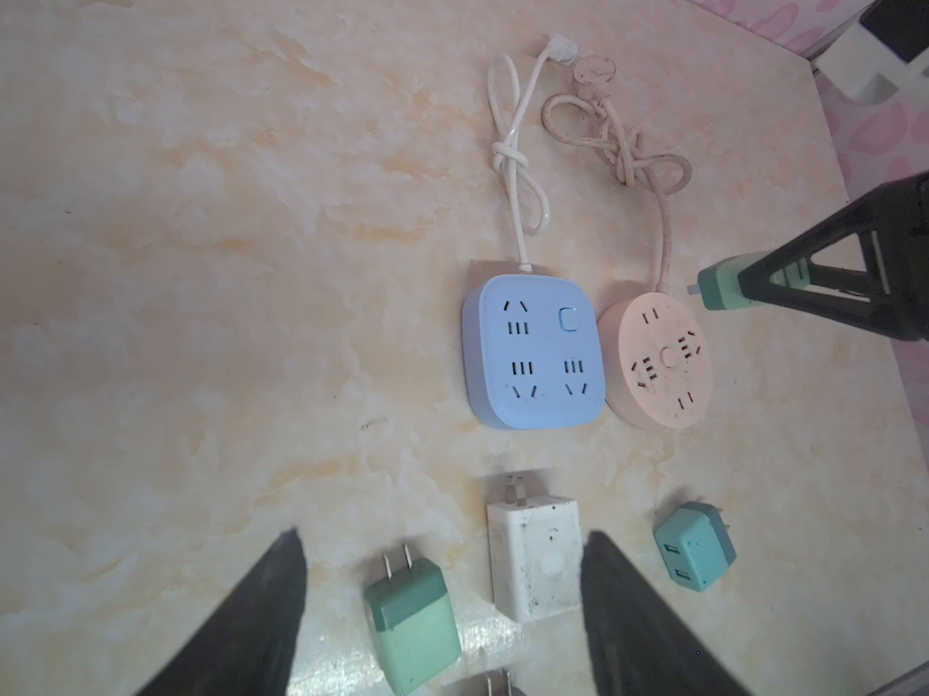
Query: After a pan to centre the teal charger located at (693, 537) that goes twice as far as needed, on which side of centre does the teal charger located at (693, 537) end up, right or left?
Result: Left
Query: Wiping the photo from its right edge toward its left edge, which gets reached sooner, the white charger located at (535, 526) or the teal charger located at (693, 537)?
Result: The teal charger
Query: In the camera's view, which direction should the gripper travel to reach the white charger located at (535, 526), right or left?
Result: Right
